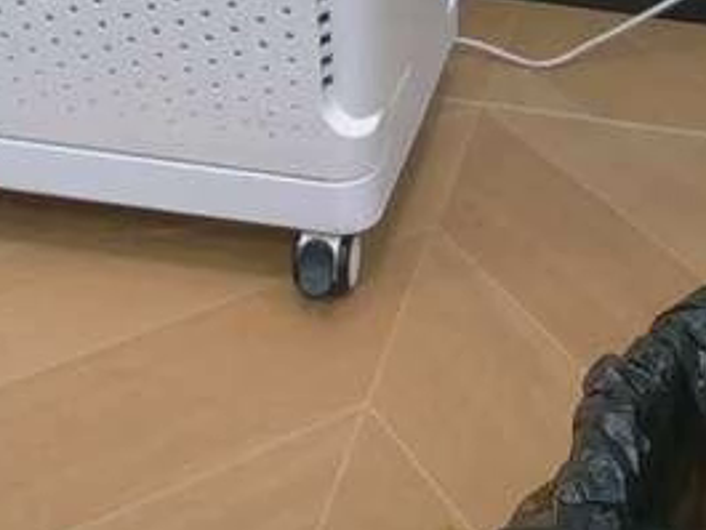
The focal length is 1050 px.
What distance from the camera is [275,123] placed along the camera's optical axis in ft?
2.260

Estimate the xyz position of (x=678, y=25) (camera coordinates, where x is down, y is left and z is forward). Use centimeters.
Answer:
(-26.1, -35.1, 110.6)

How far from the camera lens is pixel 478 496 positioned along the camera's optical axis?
2.038 ft

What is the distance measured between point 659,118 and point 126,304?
0.509 m

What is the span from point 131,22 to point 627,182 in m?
0.426

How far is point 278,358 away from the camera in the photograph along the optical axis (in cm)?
72.3

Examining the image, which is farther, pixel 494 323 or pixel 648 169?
pixel 648 169

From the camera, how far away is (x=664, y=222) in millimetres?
832

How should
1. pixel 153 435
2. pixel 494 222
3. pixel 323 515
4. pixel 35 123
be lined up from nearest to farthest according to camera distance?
1. pixel 323 515
2. pixel 153 435
3. pixel 35 123
4. pixel 494 222

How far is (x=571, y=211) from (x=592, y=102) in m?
0.184

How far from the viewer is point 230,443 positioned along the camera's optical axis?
2.178ft

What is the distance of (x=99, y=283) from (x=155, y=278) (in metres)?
0.038

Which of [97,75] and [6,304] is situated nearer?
[97,75]

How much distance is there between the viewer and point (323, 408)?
68.3cm

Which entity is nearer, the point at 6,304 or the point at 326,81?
the point at 326,81

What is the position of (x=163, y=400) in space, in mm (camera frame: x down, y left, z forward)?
(87, 118, 696)

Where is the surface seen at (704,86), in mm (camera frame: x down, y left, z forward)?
(-177, -346, 1003)

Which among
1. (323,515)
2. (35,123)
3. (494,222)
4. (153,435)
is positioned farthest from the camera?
(494,222)

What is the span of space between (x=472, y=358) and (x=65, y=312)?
28.5 cm

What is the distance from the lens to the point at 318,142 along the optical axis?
0.689 metres

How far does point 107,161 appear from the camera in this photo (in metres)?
0.742

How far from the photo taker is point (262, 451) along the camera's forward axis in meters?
0.658

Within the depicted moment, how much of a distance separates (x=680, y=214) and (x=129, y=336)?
43.8 centimetres
